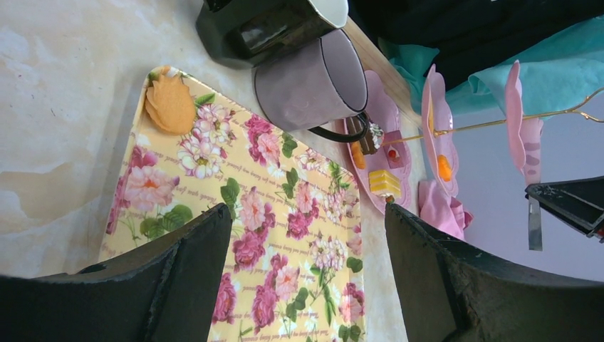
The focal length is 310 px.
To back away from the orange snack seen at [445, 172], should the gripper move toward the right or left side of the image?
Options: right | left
left
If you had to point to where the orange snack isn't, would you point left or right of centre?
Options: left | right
left
